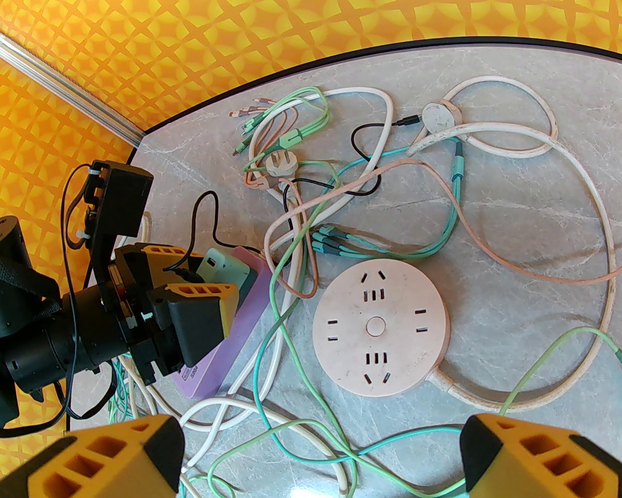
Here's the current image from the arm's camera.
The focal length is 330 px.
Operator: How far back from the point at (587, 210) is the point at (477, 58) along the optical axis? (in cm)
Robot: about 9.4 cm
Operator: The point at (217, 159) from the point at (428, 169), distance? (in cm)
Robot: about 29.7 cm
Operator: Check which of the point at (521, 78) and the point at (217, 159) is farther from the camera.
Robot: the point at (217, 159)
